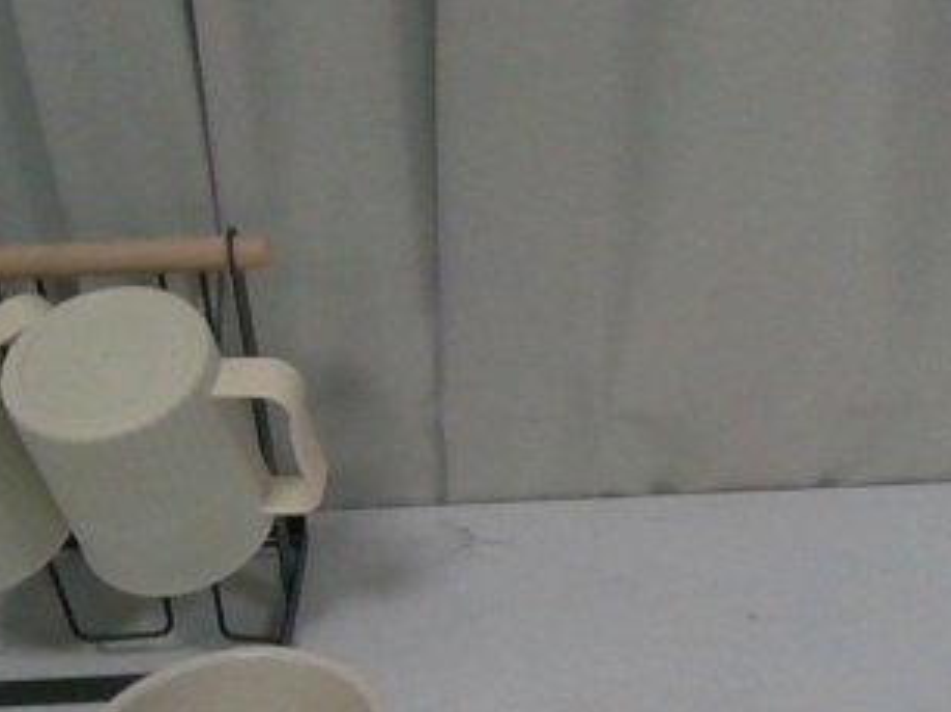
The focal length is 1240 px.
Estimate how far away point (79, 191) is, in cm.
52.5
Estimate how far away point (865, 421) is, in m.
0.64
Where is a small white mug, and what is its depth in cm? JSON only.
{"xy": [122, 393], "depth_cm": 42.7}
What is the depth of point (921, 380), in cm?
62.3
